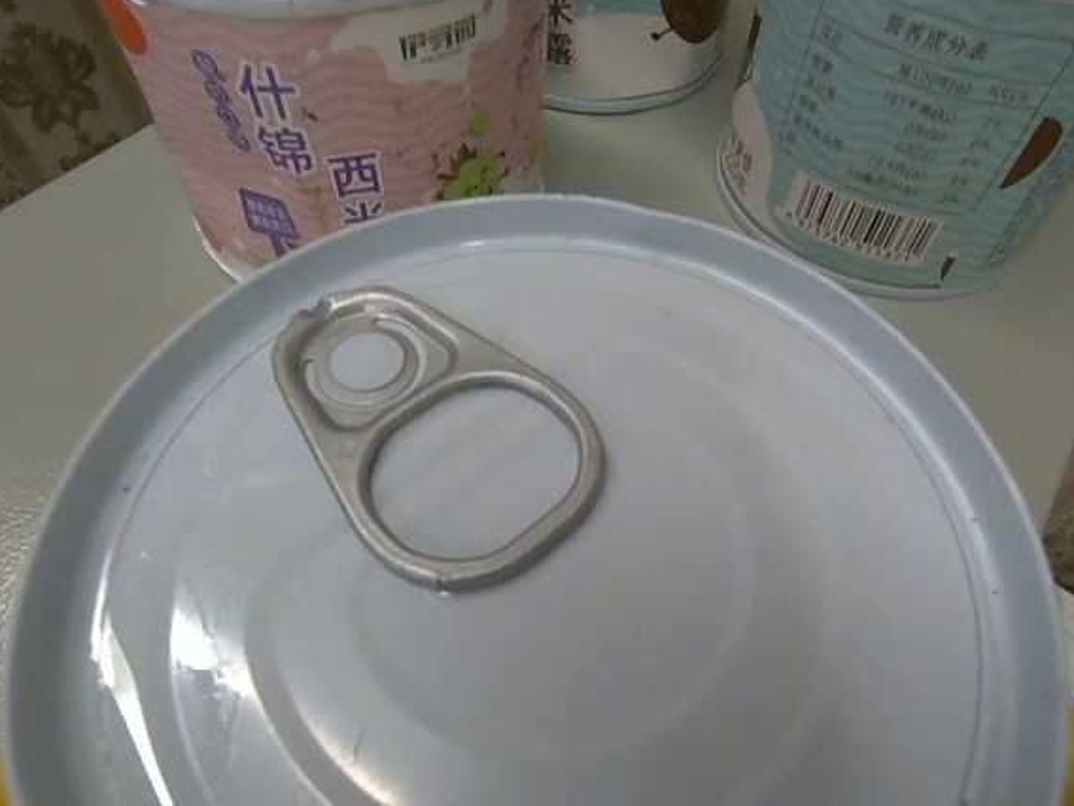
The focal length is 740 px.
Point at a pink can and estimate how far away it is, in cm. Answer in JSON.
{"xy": [341, 103], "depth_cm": 10.7}
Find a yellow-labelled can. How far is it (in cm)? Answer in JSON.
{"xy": [530, 615], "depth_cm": 9.2}
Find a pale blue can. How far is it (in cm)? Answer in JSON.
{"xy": [925, 142], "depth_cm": 12.8}
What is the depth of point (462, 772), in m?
0.082
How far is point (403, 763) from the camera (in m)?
0.082
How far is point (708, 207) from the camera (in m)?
0.170
